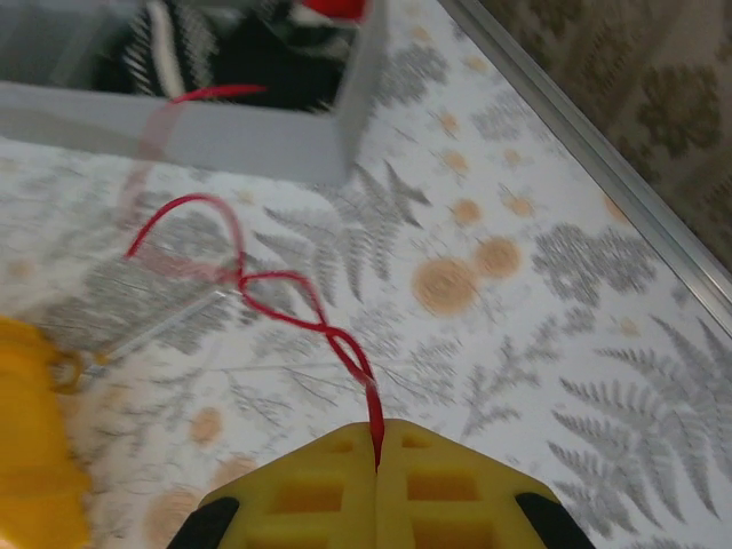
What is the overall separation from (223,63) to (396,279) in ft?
0.56

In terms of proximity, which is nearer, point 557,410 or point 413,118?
point 557,410

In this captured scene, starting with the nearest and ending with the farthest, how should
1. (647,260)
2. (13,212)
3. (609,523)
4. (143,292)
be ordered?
(609,523) → (647,260) → (143,292) → (13,212)

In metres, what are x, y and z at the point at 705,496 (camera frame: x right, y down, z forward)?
(0.183, 0.121, 0.241)

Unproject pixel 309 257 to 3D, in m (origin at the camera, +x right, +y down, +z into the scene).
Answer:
(-0.042, -0.011, 0.311)

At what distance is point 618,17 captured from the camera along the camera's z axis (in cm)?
31.1

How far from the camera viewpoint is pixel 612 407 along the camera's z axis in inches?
10.24

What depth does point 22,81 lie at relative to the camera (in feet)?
1.04

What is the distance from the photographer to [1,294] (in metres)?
0.32

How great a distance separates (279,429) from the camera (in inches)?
10.68

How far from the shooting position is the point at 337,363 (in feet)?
0.93

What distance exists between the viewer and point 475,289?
29.3 centimetres

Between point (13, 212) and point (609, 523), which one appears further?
point (13, 212)

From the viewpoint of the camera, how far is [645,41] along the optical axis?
300 mm

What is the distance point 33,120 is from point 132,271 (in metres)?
0.14

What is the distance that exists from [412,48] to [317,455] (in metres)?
0.37

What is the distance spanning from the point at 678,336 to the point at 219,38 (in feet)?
1.13
